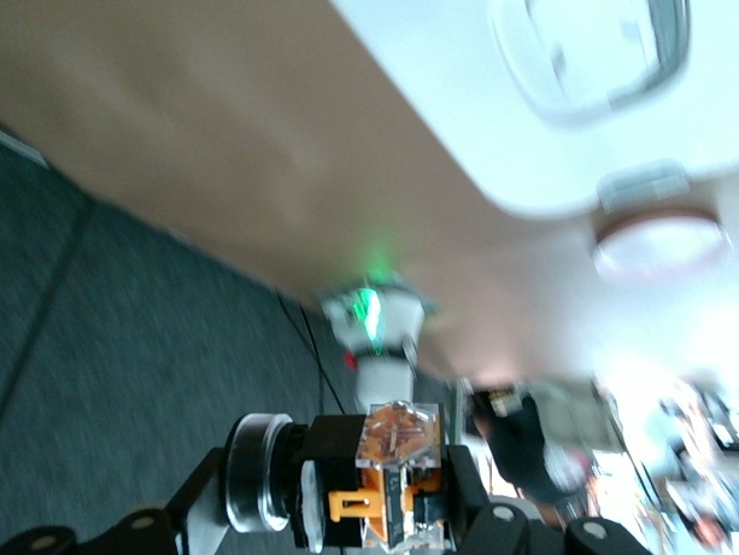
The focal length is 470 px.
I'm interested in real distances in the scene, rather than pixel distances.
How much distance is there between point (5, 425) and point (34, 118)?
399 millimetres

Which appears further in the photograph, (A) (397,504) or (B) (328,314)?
(B) (328,314)

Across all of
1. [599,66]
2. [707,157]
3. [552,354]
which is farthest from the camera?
[552,354]

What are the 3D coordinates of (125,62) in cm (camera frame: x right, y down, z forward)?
(-26.8, -23.7, 51.6)

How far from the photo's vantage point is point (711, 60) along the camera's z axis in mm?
290

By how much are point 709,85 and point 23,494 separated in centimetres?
83.7

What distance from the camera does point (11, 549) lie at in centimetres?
9.9

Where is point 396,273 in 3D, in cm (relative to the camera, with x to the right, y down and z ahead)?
(5.1, -0.8, 89.6)

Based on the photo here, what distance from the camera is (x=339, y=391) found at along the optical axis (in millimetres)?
1140

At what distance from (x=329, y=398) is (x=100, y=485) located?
0.530m

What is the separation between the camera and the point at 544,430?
2238 millimetres

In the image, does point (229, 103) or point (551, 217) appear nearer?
point (229, 103)

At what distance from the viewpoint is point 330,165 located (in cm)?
64.0

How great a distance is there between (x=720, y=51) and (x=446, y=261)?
1.874 feet

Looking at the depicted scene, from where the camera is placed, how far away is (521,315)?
3.335ft

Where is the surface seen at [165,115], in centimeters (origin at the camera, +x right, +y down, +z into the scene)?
(-25.4, -20.2, 58.3)

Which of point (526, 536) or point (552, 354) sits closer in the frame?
point (526, 536)

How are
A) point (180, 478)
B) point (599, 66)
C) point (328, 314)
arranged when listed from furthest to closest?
point (328, 314) → point (180, 478) → point (599, 66)

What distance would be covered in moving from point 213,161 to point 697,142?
0.556 metres

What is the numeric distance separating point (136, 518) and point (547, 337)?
1123mm

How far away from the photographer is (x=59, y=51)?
511 mm

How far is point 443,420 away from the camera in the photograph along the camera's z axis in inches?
5.77

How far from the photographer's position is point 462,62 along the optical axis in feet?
1.004
